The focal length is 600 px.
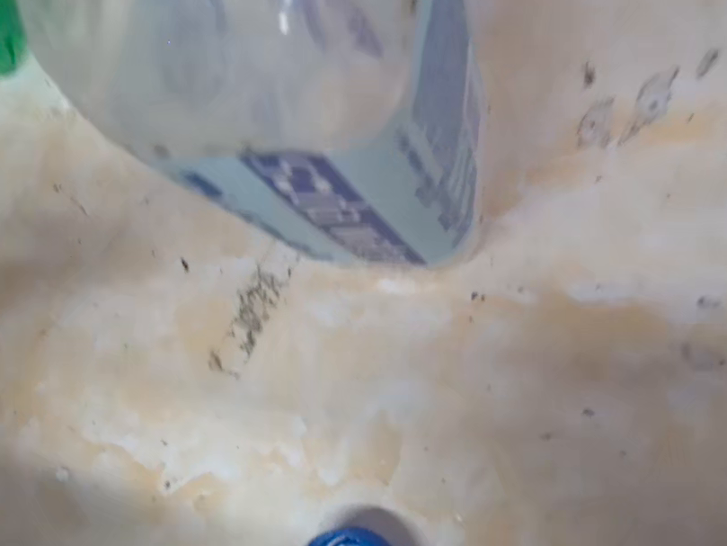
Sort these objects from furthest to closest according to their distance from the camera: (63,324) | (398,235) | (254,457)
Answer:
(63,324) > (254,457) > (398,235)

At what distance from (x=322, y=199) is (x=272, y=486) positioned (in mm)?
107

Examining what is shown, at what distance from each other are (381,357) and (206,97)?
0.370ft

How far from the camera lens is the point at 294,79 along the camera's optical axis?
85 millimetres

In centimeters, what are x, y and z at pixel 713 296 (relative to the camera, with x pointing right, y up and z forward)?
(8.9, -0.6, 16.1)

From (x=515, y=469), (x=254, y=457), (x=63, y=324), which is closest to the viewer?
(x=515, y=469)

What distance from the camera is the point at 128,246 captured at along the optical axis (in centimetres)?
22.7

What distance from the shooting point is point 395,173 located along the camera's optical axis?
4.31 inches

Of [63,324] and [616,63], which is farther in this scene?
[63,324]

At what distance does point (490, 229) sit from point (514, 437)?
0.056 metres

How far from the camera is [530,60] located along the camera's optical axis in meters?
0.190

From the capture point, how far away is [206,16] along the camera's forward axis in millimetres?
77

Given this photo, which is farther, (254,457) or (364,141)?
(254,457)

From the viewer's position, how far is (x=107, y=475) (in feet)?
0.685

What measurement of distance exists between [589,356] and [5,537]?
217mm

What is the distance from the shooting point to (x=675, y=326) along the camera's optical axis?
0.162 metres

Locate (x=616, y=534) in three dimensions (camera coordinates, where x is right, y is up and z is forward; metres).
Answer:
(0.064, -0.063, 0.156)

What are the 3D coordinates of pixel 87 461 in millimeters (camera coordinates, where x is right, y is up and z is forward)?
(-102, -65, 213)

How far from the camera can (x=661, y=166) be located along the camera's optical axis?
6.75 inches

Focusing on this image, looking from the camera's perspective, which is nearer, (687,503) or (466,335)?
(687,503)

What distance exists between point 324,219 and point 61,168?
0.168 meters

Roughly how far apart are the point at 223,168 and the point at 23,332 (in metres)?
0.180

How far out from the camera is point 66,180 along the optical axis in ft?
0.800
